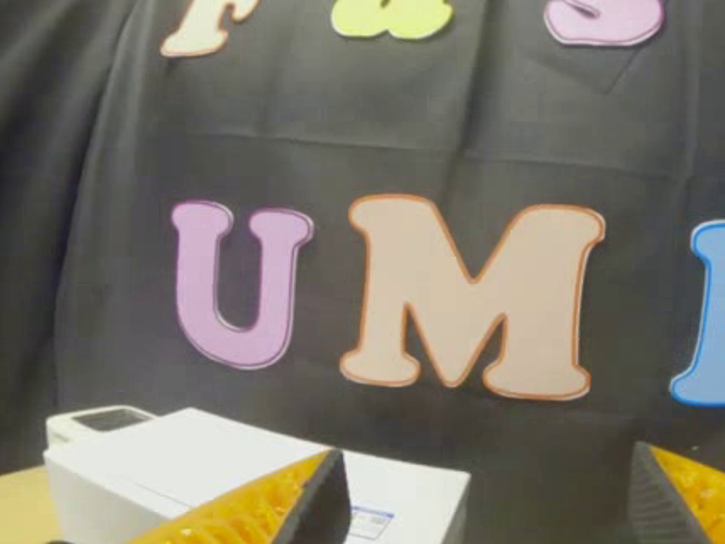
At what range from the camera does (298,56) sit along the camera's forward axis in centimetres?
85.3

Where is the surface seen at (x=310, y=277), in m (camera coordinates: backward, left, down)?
(-0.828, 0.081, 0.011)

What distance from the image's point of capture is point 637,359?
649 millimetres

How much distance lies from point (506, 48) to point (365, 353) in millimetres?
557

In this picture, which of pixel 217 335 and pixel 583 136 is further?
pixel 217 335

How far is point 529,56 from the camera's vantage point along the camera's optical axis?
0.703 m

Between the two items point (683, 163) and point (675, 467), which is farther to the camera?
point (683, 163)

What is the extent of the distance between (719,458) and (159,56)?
127.8cm

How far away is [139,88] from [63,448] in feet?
2.591

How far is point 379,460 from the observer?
2.114 ft

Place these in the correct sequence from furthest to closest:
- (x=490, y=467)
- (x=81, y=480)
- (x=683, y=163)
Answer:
(x=490, y=467), (x=683, y=163), (x=81, y=480)

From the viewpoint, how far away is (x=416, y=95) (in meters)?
0.770

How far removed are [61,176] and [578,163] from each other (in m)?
0.984

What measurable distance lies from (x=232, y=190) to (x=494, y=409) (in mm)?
571

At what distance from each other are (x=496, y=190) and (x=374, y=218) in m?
0.184

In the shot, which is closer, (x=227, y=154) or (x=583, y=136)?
(x=583, y=136)

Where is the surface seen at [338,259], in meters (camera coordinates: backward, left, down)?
(-0.810, 0.036, -0.021)

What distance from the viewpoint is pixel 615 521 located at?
0.670 m

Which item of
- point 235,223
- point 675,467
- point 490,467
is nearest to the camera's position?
point 675,467

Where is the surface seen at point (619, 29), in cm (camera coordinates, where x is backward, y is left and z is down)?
(-64.5, -35.9, -40.1)

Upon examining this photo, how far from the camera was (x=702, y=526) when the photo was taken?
3.56 inches

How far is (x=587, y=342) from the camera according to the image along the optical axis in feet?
2.208

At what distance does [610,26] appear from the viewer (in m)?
0.650
